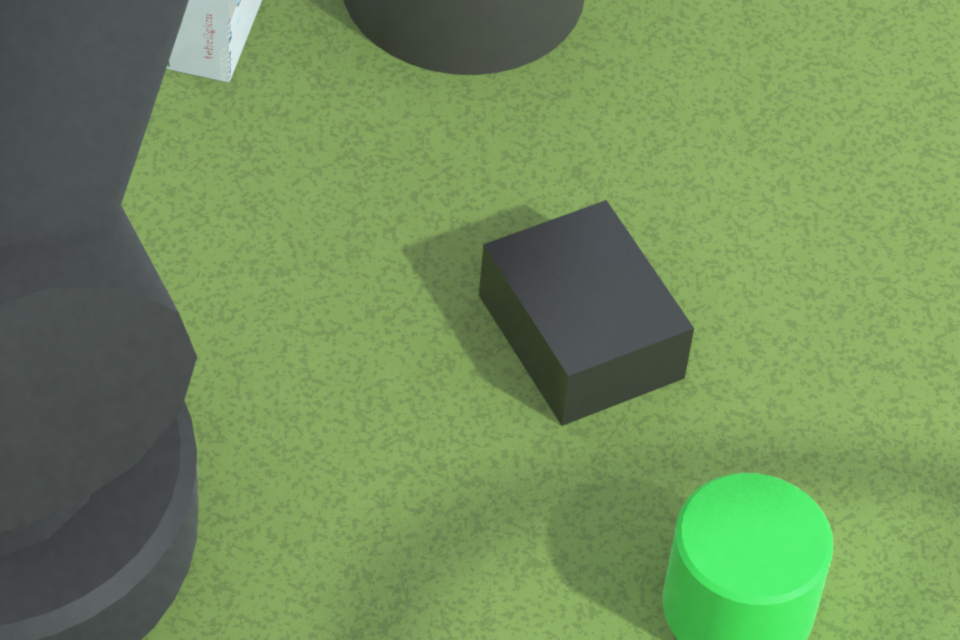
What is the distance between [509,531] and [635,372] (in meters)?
0.058

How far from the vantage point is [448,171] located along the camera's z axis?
0.868 meters

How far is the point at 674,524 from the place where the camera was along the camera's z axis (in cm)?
79.6

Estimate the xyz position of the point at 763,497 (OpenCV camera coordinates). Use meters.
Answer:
(0.073, 0.046, 0.761)

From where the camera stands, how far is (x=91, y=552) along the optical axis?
2.423 feet

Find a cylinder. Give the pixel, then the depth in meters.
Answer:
[747, 561], 0.749 meters

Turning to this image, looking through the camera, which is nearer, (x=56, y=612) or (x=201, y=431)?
(x=56, y=612)

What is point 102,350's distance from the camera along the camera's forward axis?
667mm

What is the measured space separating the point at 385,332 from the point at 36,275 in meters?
0.200

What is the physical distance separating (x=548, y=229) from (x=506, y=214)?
35mm

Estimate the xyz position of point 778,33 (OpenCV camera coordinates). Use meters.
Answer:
(0.092, -0.088, 0.911)

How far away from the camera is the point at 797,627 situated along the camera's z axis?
0.760 metres

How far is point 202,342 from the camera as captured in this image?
2.706 feet

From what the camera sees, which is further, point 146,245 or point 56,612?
point 146,245

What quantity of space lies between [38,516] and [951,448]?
0.261 meters

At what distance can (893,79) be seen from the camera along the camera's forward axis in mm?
901

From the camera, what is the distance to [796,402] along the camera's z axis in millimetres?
824

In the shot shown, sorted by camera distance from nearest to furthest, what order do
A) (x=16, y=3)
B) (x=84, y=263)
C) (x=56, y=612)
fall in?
(x=16, y=3) → (x=84, y=263) → (x=56, y=612)
